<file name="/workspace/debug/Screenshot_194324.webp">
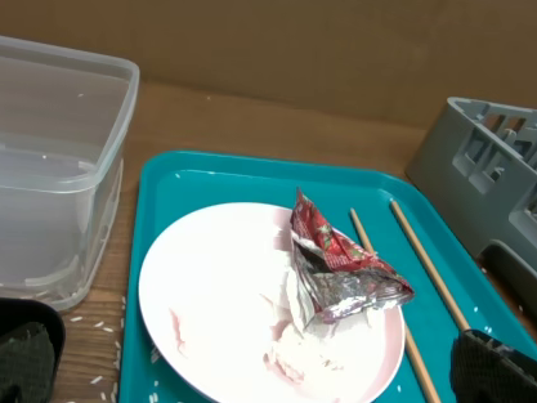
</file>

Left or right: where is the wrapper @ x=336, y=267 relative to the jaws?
That's right.
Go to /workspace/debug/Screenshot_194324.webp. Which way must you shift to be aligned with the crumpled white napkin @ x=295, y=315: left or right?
right
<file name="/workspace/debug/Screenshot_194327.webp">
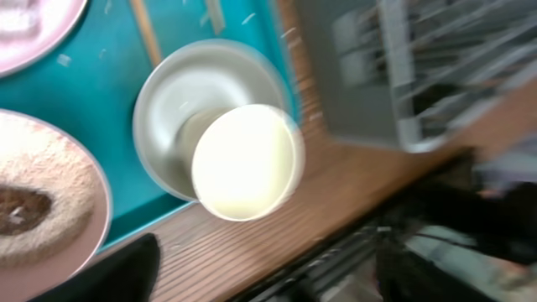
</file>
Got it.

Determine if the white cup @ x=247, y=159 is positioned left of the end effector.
Yes.
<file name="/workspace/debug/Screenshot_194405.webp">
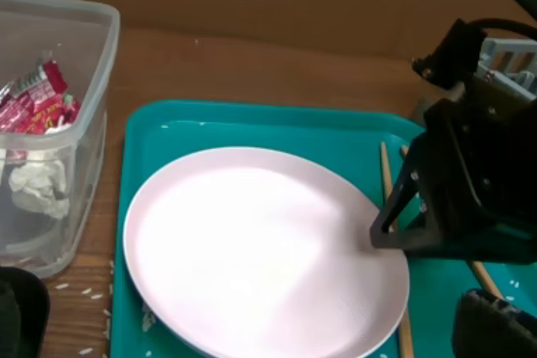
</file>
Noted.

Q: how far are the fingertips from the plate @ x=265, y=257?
Around 218 millimeters, I'd say.
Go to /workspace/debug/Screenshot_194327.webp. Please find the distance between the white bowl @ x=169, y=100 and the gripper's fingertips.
Around 166 millimeters to the white bowl @ x=169, y=100.
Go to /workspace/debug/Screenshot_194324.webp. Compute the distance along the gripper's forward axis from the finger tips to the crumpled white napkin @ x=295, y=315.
Around 133 millimeters to go.
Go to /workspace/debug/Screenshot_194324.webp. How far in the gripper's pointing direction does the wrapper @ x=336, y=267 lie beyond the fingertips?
Approximately 146 millimeters.
